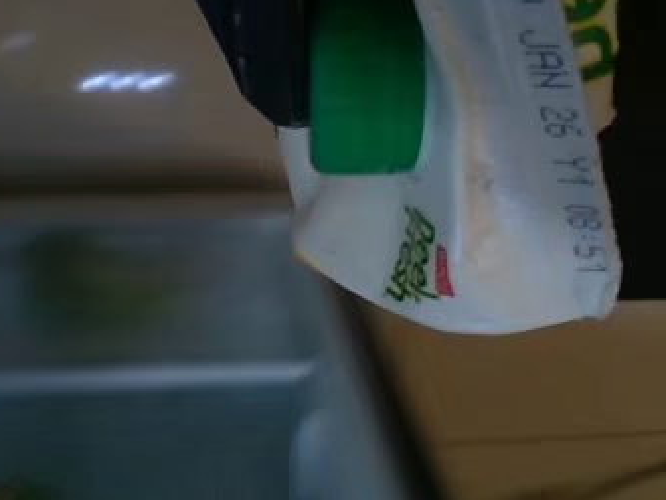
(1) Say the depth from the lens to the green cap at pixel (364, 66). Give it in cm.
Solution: 7.7 centimetres
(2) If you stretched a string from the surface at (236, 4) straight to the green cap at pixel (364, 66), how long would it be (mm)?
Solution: 14 millimetres
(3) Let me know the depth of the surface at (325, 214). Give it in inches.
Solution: 4.5 inches
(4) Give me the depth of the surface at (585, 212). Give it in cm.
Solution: 7.6 centimetres
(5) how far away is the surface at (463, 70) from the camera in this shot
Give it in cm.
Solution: 7.2 centimetres
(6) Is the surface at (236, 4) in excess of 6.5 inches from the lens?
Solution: no
